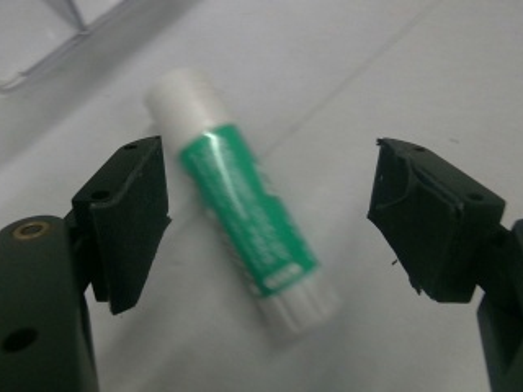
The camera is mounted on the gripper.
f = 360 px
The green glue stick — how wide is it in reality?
0.9 inches

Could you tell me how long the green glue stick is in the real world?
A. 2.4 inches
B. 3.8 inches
B.

